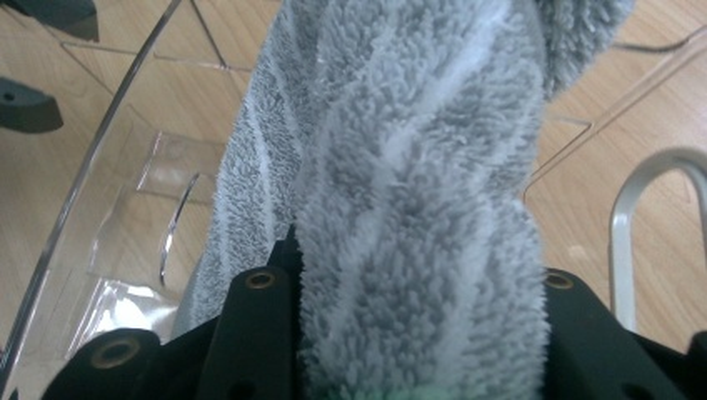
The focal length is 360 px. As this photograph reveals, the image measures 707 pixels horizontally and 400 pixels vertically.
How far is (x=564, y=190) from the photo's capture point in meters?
0.227

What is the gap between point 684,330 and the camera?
0.200 metres

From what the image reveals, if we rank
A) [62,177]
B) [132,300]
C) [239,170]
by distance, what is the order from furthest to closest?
[62,177] → [132,300] → [239,170]

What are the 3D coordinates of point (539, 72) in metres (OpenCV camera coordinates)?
(0.037, -0.025, 0.071)

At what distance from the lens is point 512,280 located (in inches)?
2.46

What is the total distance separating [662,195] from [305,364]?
0.855ft

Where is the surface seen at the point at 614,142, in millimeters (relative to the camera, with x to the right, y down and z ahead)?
(173, -38, 237)

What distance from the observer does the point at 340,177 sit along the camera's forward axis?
70 mm

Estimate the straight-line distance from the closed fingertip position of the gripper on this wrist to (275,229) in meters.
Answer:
0.033

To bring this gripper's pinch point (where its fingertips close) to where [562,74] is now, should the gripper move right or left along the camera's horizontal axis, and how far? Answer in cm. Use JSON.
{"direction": "right", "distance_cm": 3.6}

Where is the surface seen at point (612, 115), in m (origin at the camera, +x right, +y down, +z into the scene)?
(0.176, -0.057, 0.243)

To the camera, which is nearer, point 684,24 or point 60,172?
point 60,172

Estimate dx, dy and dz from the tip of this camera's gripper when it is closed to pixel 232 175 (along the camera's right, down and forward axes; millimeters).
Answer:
(-47, -14, 3)

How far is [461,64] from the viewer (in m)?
0.067

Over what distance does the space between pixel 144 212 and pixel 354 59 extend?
0.208m

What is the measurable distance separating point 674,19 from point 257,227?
1.121 feet

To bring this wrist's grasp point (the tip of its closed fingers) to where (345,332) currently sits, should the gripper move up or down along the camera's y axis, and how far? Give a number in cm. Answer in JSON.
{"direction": "down", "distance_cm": 1.7}

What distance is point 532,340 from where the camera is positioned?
0.199ft

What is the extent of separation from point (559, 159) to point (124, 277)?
0.919 feet

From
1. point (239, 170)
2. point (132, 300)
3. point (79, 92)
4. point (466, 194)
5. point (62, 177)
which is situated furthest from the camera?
point (79, 92)

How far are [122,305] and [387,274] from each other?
0.208m

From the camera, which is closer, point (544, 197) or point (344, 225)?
point (344, 225)

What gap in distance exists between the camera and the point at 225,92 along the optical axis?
0.254 m

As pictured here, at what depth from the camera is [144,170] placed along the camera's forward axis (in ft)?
0.775

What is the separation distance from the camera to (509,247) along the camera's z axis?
6.4cm

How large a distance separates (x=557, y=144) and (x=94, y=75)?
32.8 cm
